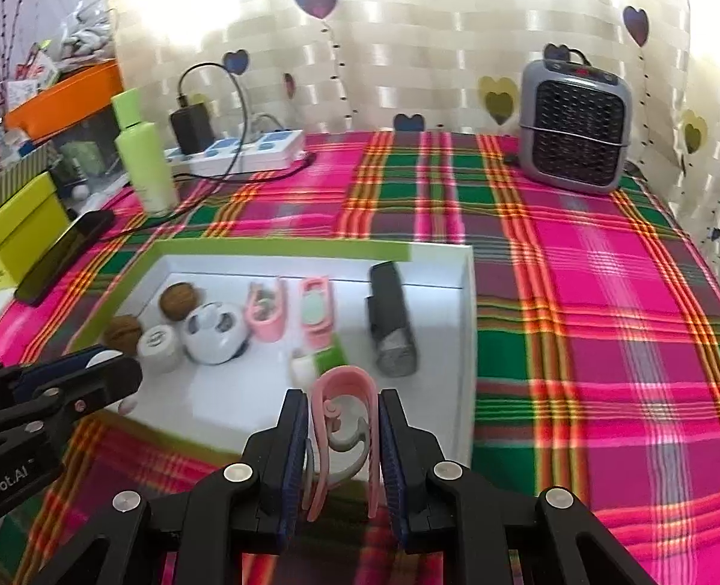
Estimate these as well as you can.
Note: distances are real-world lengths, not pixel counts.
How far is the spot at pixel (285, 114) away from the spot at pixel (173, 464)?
51.5 cm.
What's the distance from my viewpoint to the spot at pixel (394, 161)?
40.5 cm.
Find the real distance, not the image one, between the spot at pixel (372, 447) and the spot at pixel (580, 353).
15.5 cm.
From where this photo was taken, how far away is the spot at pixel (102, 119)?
45.4 cm.
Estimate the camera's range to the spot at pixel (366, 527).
13.8 cm.
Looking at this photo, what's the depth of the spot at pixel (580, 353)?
19.3 cm.
